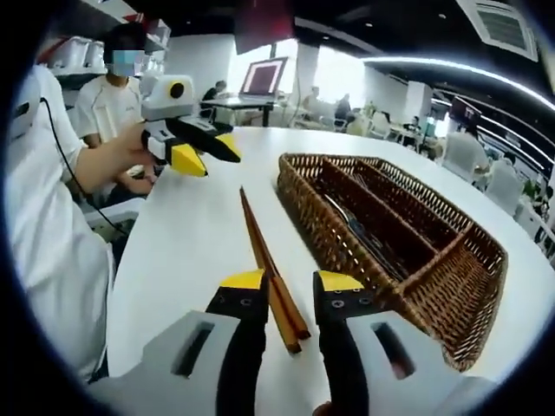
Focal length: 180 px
(1) Is pixel (354, 163) nearer the camera than the white table seen at (186, 251) is? Answer in JSON.
Solution: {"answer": false}
(2) I want to know how far the wicker tray seen at (408, 234) is from the white table seen at (186, 251). I need it in millimetres. Answer in JSON.
Solution: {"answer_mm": 224}
(3) How far from the camera would you say the wicker tray seen at (408, 234) is? I need it in millimetres. Answer in JSON.
Solution: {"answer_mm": 159}
(4) Looking from the camera, how much further away is pixel (277, 305) than pixel (238, 308)? I need it in millimetres. Answer in JSON.
Solution: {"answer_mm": 54}
(5) Give me the difference in range between pixel (190, 142) and pixel (284, 261), the first being farther. I need it in millimetres. Answer in JSON.
Solution: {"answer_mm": 56}
(6) Is pixel (272, 45) or is pixel (224, 218) the farther one from the camera? Answer in JSON.
Solution: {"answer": "pixel (272, 45)"}
